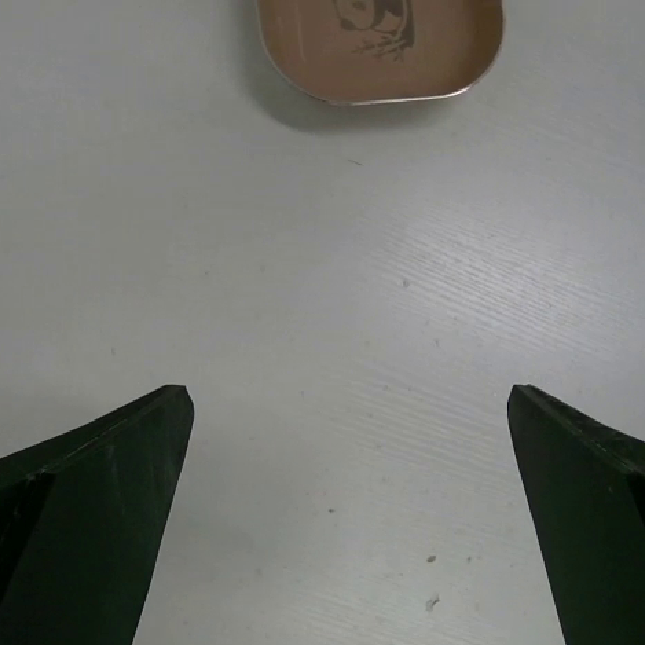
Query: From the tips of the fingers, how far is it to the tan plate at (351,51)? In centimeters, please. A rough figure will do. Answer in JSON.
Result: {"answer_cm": 27}
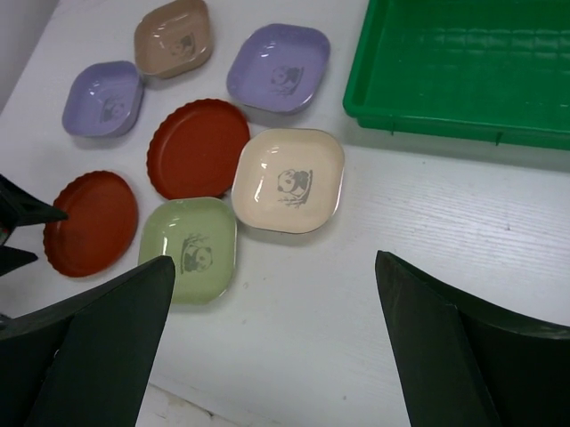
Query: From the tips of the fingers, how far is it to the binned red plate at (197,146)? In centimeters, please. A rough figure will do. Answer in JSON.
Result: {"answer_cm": 44}
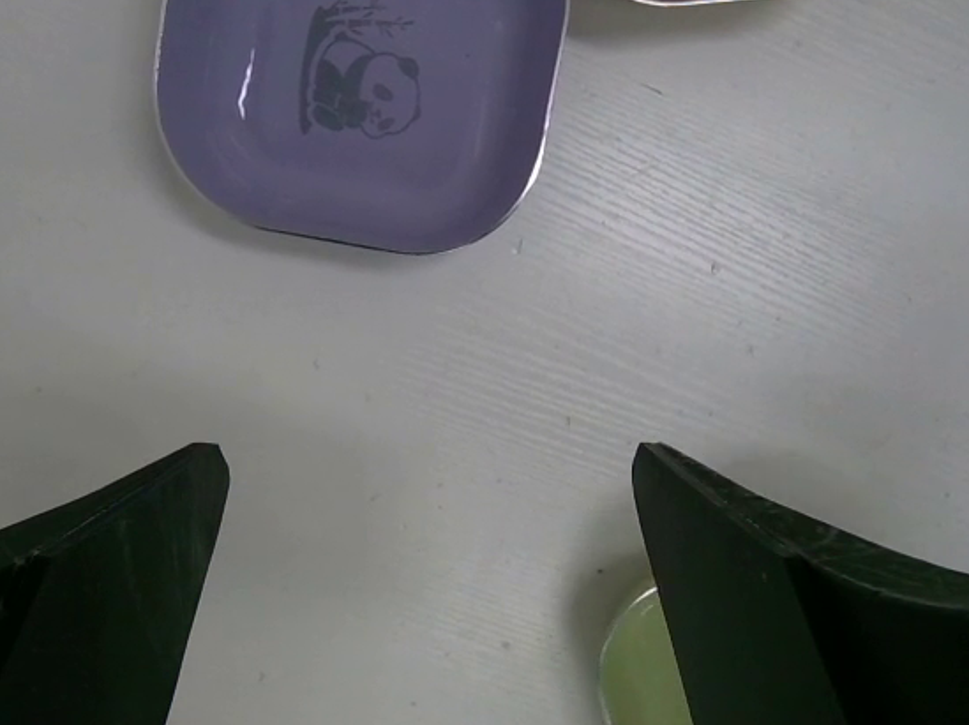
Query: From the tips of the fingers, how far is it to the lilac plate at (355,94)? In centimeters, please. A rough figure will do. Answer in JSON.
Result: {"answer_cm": 19}
